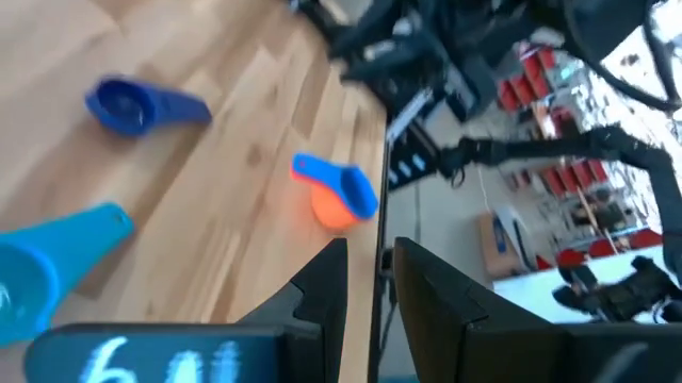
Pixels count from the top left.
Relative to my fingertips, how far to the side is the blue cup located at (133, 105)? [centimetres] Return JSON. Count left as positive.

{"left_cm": 20.9}

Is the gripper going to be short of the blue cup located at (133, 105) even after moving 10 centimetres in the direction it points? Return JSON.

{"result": true}

